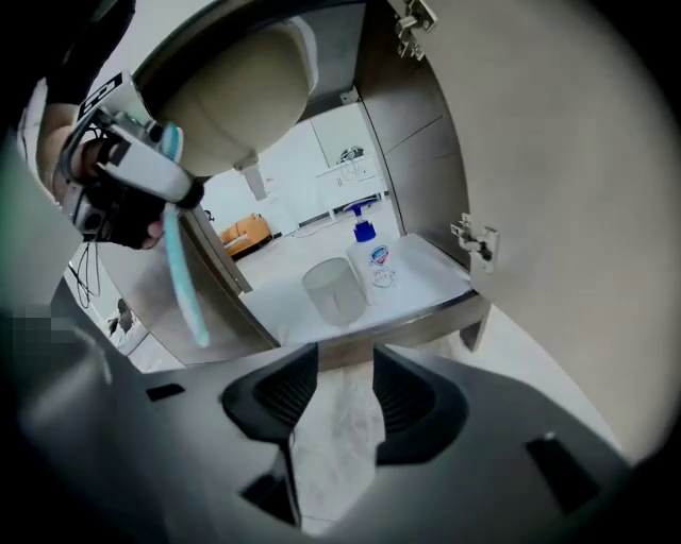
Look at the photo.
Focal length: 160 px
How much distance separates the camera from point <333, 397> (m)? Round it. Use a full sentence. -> From where the picture was taken, point <333, 397> is about 0.35 metres away.
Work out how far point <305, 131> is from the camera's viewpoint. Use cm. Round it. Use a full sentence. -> Point <305, 131> is at a depth of 238 centimetres.
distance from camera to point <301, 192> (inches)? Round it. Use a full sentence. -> Point <301, 192> has a depth from the camera of 114 inches.
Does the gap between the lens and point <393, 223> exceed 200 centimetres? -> nope
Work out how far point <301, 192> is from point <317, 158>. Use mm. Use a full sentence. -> The vector from point <301, 192> to point <317, 158> has a length of 711 millimetres.
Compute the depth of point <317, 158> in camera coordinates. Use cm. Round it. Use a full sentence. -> Measured from the camera, point <317, 158> is 263 centimetres away.
